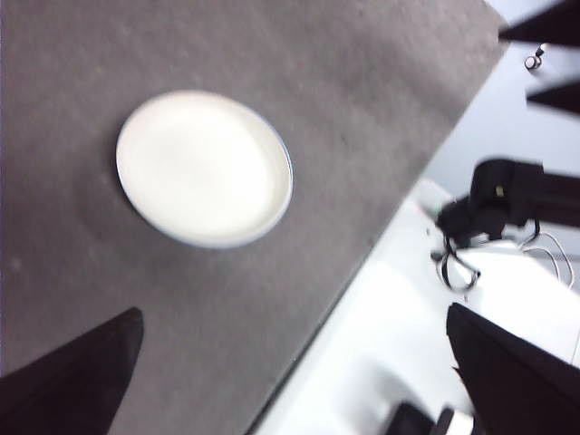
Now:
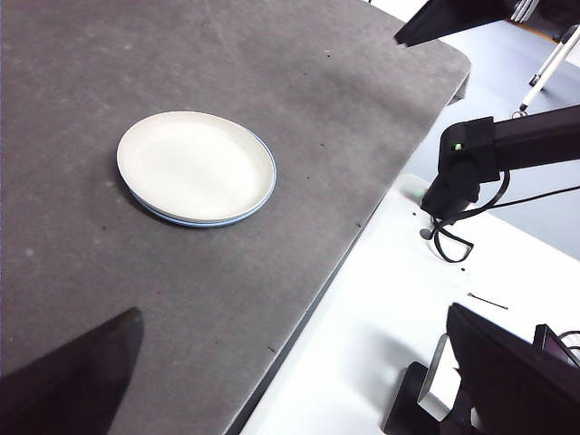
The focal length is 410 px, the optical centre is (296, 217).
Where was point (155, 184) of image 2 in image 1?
[157, 182]
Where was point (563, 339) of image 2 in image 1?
hidden
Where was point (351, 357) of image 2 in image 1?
[348, 393]
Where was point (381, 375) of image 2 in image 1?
[374, 411]
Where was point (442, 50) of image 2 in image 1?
[485, 15]
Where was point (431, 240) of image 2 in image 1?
[440, 265]
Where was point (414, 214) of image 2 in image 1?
[428, 232]
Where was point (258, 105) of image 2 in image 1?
[276, 79]
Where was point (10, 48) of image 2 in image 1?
out of view
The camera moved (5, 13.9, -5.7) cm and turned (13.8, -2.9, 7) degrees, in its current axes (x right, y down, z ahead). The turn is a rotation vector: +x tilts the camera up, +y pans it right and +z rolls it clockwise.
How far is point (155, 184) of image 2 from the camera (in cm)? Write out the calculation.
Match in image 1: (157, 182)
Lens distortion: small
With the camera's turn undone = (157, 182) rotated by (-13.8, 2.9, -7) degrees = (181, 297)
Parallax in y = 297 - 184 = 113 px
Pixels from centre = 297 - 217 = 80 px
Depth = (focal length * move down - pixels from centre * move ahead) / parallax = (410 * 13.9 - 80 * (-5.7)) / 113 = (5699 - (-456)) / 113 = 6155 / 113 = 54.5 cm
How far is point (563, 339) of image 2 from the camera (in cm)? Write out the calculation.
Match in image 1: hidden, so can't triangulate
Estimated depth ≈ 52.8 cm
